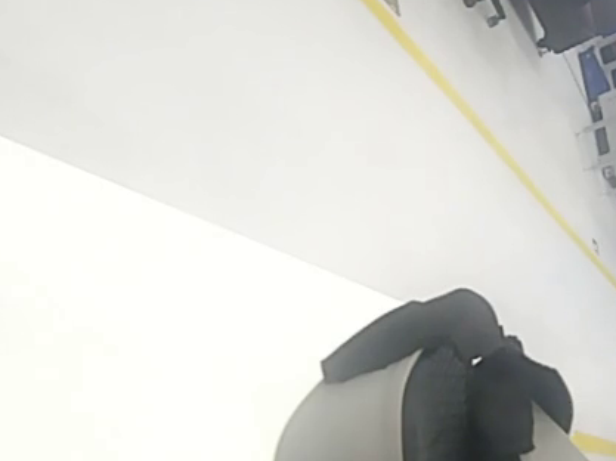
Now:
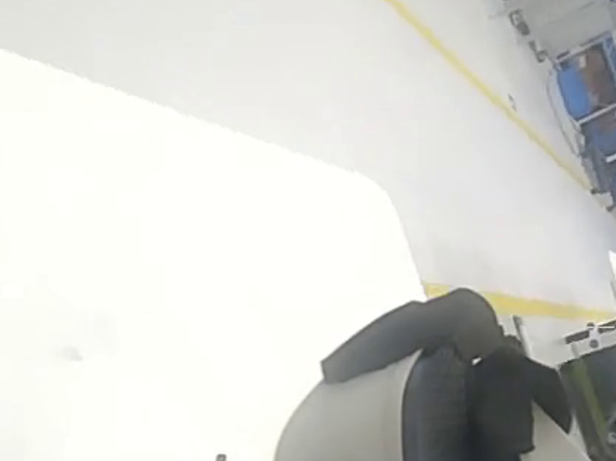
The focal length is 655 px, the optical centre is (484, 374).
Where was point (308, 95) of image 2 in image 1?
[412, 225]
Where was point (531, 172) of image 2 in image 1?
[605, 311]
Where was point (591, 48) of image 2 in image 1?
out of view
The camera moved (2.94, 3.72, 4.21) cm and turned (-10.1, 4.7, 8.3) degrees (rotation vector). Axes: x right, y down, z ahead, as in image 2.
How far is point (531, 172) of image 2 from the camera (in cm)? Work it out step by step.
Same point in image 1: (605, 311)
Lens distortion: small
Without the rotation = (605, 311) rotated by (10.1, -4.7, -8.3) degrees = (534, 179)
Disparity in y = 179 - 172 = 7 px, too small to triangulate
Depth by eye: about 445.7 cm
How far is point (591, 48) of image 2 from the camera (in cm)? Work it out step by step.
Same point in image 1: out of view, so can't triangulate
Depth by eye: about 603.0 cm
